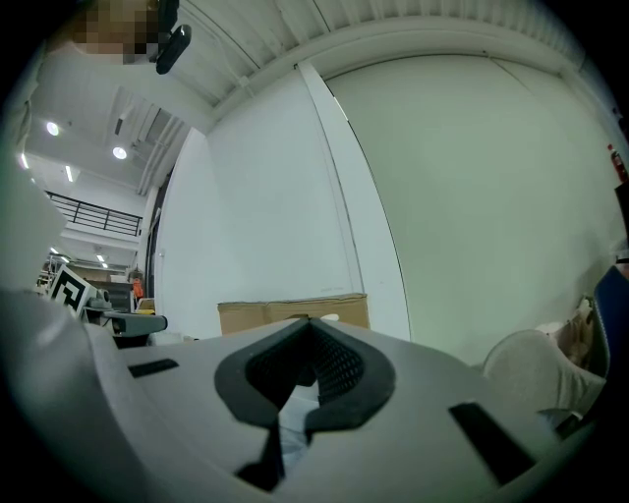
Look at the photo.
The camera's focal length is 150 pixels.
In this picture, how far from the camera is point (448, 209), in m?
That's 0.446 m.
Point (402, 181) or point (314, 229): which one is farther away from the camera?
point (402, 181)
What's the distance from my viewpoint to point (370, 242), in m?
Approximately 0.350 m.
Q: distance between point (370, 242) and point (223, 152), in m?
About 1.180 m, straight-line.
